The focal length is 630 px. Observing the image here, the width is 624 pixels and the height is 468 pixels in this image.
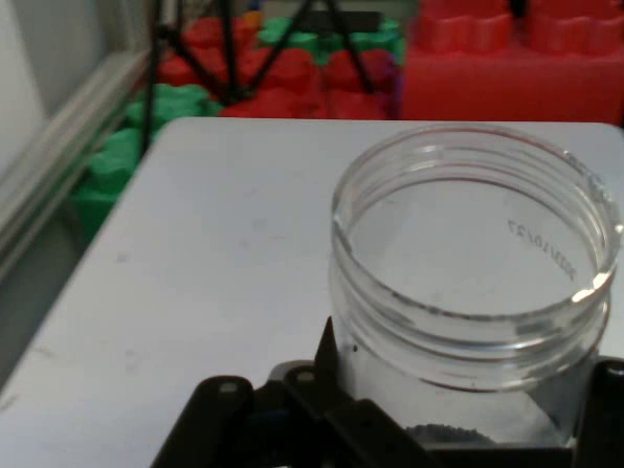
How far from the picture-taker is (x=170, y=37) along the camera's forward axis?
83.8cm

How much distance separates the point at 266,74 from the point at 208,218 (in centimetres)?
37.4

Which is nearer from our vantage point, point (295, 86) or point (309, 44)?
point (295, 86)

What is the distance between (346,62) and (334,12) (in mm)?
171

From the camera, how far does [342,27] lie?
0.950m

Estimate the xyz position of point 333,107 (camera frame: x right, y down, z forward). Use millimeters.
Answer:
(34, -200, 996)

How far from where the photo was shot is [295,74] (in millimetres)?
1082

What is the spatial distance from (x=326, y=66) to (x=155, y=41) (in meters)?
0.369

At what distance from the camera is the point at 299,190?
72.6 centimetres

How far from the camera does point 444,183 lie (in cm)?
17.3

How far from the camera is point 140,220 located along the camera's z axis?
0.693 metres

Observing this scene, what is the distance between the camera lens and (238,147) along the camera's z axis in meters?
0.806

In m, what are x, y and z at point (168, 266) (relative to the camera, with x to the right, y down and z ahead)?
(-0.143, 0.032, 0.632)

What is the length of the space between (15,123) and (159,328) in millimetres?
444

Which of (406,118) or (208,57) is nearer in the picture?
(406,118)

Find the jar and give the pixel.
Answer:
(476, 257)

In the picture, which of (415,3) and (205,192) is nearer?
(205,192)

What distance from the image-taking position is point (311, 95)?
3.489 feet
